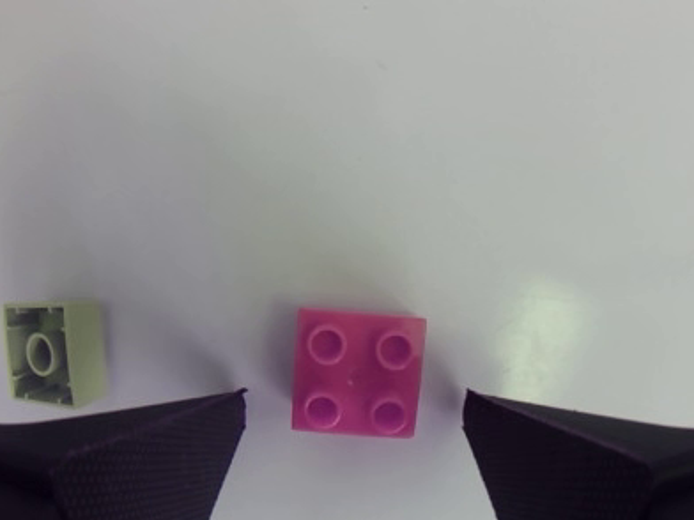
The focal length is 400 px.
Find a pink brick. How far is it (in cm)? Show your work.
Pixel: (360, 370)
Edge pixels: (294, 369), (419, 377)
Size in pixels = sqrt((419 - 294)^2 + (377 - 369)^2) = 125 px
Real size: about 3.1 cm
Distance from the camera = focal length * real size / size in pixels = 400 * 3.1 / 125 = 9.9 cm
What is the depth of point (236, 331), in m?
0.116
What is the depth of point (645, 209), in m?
0.117
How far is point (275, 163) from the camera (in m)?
0.114
